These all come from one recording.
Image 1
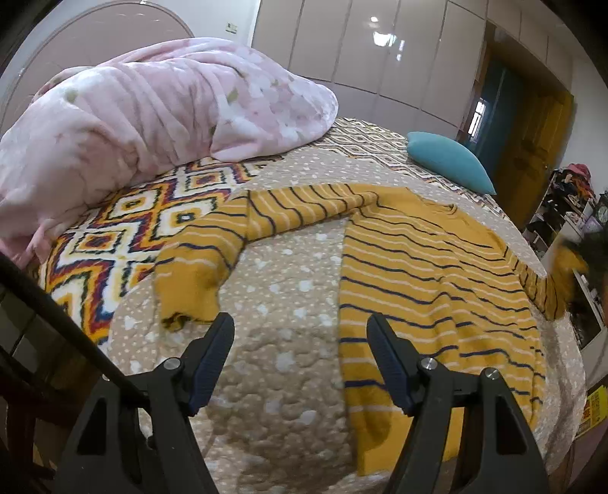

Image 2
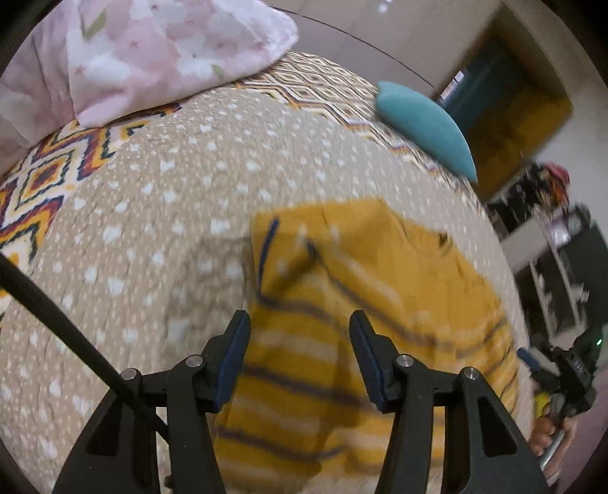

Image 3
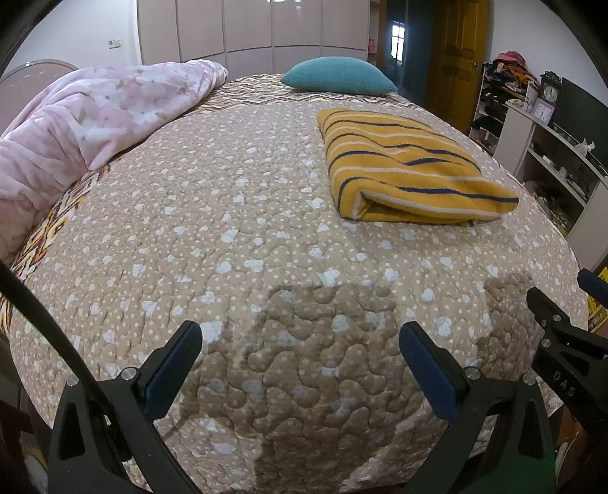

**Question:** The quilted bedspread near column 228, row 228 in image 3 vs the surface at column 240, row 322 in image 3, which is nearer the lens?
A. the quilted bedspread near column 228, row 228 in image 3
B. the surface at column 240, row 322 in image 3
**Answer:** B

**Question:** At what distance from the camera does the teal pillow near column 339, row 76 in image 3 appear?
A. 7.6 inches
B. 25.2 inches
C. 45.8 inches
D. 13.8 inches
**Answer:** B

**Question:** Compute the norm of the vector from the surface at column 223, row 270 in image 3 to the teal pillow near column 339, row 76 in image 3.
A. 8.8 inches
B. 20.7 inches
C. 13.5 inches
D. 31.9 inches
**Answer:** D

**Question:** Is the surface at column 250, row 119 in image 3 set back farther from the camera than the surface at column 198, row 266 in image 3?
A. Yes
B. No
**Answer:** A

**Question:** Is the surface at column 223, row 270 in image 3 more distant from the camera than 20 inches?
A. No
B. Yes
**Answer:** A

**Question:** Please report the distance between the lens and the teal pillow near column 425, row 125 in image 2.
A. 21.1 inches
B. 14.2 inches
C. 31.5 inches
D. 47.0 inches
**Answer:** A

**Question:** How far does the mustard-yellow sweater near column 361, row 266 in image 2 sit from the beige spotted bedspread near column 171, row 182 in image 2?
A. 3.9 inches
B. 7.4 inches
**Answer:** B

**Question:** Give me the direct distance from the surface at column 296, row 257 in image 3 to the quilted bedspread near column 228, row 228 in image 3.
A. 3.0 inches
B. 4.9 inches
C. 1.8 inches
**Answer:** A

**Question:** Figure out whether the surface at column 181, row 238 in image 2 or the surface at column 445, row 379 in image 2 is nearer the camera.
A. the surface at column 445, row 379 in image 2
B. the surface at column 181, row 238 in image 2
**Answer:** A

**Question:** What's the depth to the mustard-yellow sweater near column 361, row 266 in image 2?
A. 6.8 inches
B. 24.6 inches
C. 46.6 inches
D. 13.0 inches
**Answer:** A

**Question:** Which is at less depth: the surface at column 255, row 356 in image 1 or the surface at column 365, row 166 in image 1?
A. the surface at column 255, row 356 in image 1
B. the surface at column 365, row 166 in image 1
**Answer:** A

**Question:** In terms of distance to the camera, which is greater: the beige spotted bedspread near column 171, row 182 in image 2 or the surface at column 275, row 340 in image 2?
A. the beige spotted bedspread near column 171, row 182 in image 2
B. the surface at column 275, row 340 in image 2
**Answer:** A

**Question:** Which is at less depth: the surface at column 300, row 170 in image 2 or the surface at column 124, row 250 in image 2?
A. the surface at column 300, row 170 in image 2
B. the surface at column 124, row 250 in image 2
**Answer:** B

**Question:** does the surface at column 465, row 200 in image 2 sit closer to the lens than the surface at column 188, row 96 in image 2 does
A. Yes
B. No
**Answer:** B

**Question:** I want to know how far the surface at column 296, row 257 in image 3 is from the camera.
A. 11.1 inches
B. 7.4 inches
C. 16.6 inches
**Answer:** B

